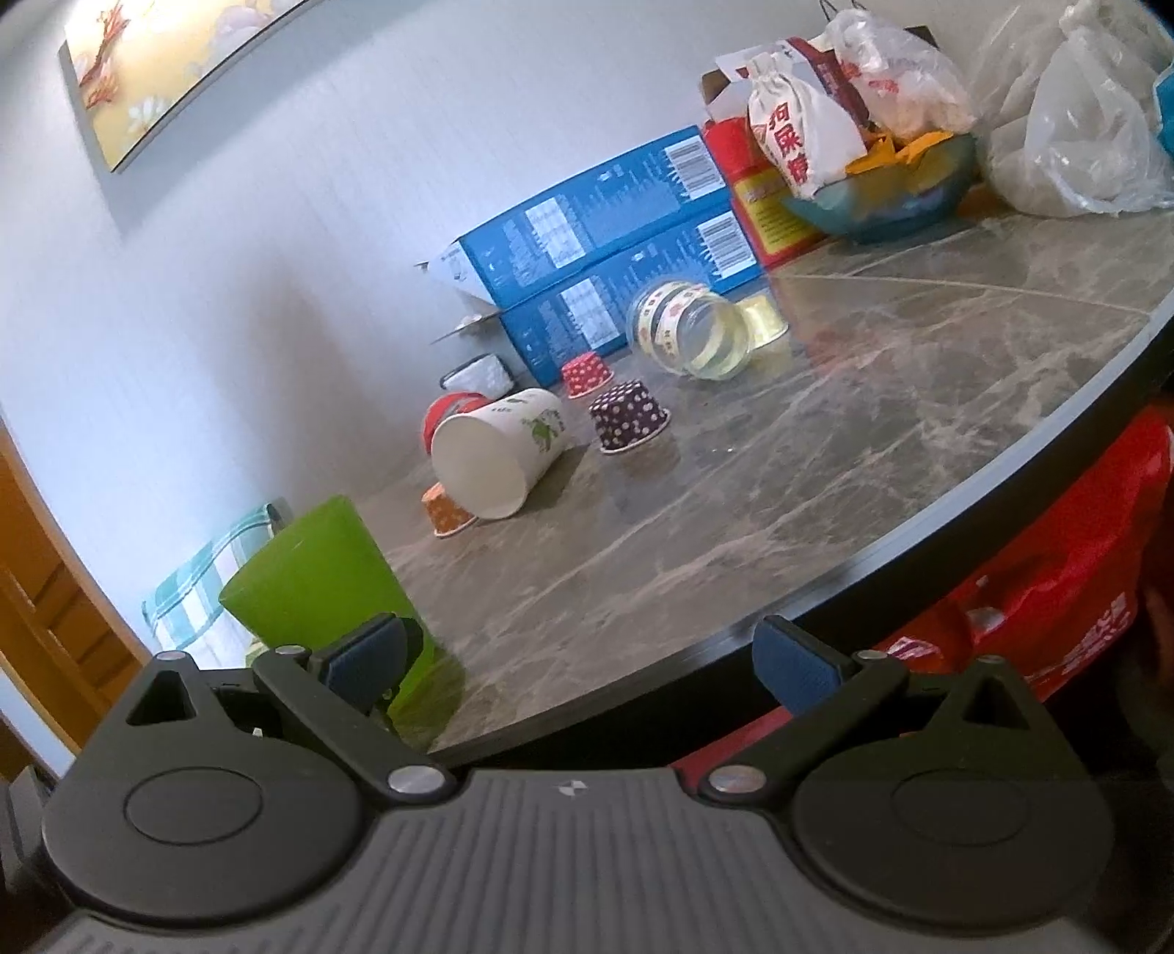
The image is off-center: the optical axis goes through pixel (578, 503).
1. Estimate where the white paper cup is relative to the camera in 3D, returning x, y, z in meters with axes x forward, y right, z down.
(0.319, -0.045, -0.016)
